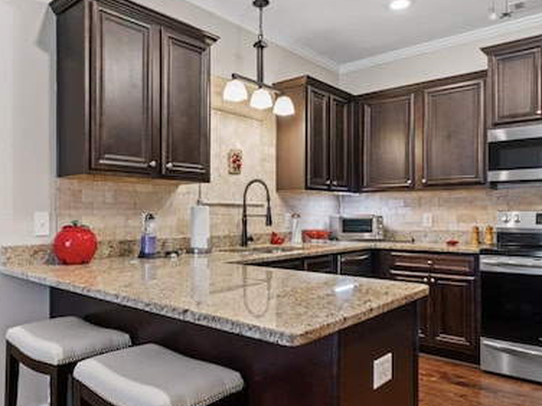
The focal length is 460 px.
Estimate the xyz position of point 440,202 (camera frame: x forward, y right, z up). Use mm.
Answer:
(4596, 1547, 0)

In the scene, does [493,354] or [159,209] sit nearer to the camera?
[159,209]

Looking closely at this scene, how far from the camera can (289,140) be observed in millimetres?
4136

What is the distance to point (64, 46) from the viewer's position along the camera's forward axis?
2.35m

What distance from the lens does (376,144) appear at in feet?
15.3

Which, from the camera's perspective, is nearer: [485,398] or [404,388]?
[404,388]

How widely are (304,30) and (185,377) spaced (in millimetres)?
3576

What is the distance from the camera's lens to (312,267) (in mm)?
3458

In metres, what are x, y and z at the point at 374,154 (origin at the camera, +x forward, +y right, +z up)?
(4.67, 0.97, 0.46)

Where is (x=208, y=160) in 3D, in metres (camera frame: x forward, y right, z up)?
(2.91, -0.41, 0.27)

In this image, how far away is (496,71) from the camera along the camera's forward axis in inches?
153

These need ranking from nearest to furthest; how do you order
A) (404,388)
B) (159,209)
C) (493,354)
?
(404,388) < (159,209) < (493,354)

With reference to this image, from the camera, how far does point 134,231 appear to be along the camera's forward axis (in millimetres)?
2855

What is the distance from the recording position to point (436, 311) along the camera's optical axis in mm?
3878

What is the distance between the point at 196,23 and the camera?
11.2 ft

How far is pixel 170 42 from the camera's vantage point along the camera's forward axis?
8.65 ft

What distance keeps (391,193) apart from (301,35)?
1.79 meters

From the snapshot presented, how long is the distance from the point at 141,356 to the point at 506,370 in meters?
3.00

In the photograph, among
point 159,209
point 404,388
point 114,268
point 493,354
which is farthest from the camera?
point 493,354

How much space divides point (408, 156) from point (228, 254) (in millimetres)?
2181

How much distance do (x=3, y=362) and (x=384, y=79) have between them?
4312 millimetres

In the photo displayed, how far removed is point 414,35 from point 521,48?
0.95 metres

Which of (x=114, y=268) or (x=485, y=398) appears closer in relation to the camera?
(x=114, y=268)
